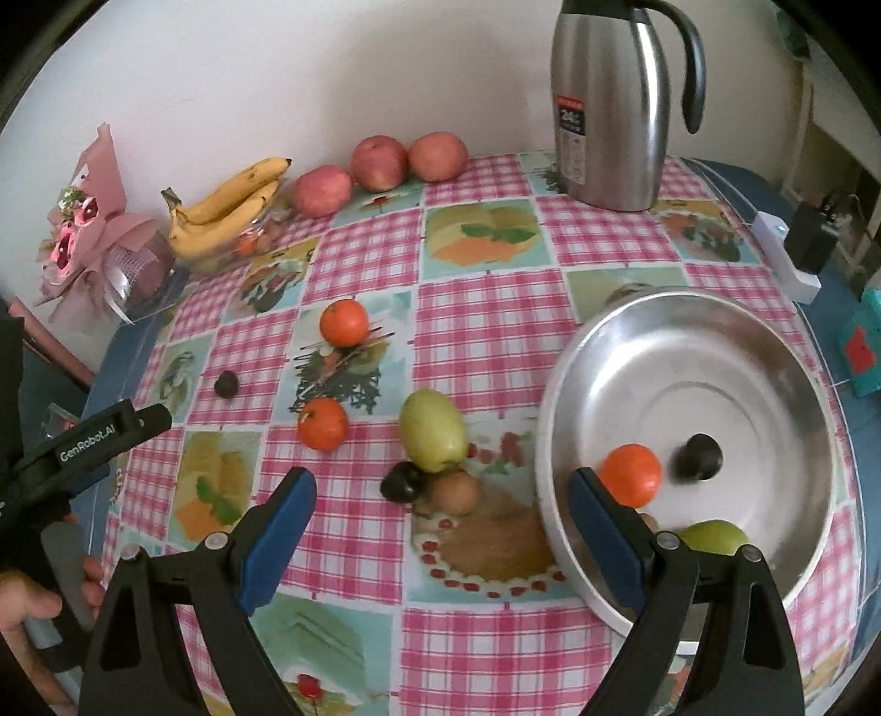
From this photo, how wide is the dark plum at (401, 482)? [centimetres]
2.4 cm
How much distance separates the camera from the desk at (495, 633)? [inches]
5.9 in
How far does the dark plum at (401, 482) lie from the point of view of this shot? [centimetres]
18.8 cm
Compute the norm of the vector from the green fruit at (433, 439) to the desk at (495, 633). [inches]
4.8 in
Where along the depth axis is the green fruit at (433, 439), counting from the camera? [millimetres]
183 mm
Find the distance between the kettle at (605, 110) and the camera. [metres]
0.206 m
